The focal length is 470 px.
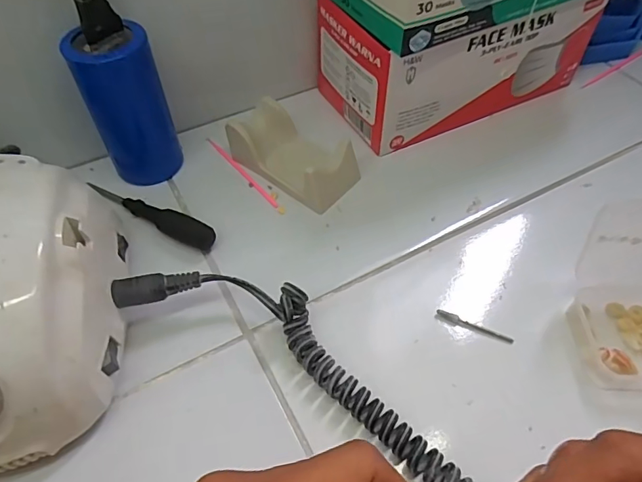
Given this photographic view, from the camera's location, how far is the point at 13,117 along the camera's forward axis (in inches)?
13.71

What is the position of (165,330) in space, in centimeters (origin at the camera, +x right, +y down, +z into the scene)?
(-9.1, 5.3, 27.7)

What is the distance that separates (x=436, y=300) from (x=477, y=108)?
171 mm

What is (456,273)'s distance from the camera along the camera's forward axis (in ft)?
0.976

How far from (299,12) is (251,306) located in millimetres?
287

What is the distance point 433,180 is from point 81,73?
0.254m

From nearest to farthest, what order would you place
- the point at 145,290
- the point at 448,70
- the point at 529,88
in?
1. the point at 145,290
2. the point at 448,70
3. the point at 529,88

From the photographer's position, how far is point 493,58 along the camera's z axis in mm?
337

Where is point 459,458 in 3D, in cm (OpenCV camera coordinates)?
(6.6, 10.4, 22.5)

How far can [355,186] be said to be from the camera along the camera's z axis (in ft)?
1.136

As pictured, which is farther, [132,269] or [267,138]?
[267,138]

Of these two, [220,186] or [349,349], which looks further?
[220,186]

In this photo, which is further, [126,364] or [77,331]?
[126,364]

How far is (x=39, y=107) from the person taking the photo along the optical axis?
0.358 meters

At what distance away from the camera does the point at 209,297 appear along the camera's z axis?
290mm

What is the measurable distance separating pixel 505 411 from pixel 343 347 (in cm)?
9.0

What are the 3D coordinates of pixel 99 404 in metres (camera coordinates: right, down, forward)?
(-0.110, 0.081, 0.233)

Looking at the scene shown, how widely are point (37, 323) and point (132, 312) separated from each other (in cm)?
6.9

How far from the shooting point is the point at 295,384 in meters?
0.257

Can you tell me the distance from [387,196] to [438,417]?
163 millimetres

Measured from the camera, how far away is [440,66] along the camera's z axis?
0.323m

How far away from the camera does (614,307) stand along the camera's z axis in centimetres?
27.7

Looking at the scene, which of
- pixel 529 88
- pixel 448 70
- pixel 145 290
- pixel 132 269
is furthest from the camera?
pixel 529 88
